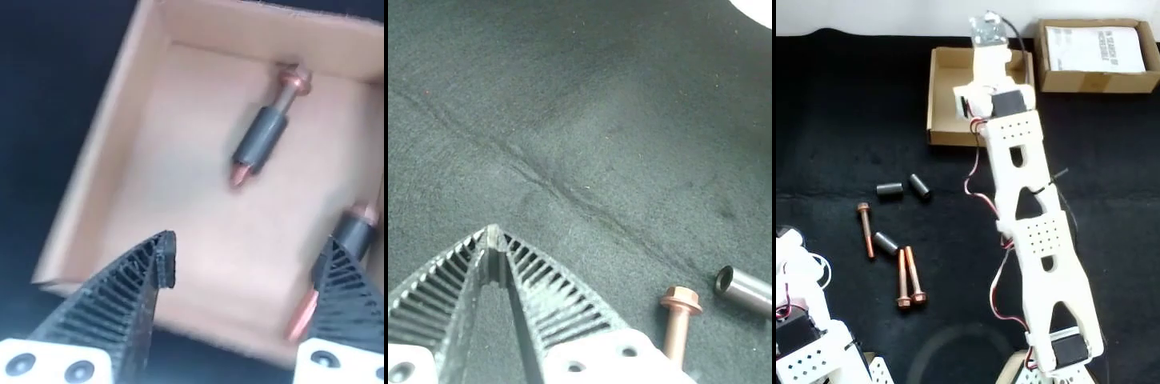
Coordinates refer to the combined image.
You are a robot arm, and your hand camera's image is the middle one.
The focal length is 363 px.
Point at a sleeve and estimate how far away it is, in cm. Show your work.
Location: (751, 293)
Endpoints: (747, 310), (760, 280)
Span in the image = sqrt((760 - 747)^2 + (310 - 280)^2) = 33 px
Real span ≈ 1.8 cm
Depth = focal length * real span / span in the image = 363 * 1.8 / 33 = 19.8 cm
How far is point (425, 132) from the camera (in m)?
0.23
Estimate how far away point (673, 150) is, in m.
0.26
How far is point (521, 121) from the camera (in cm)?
24.5
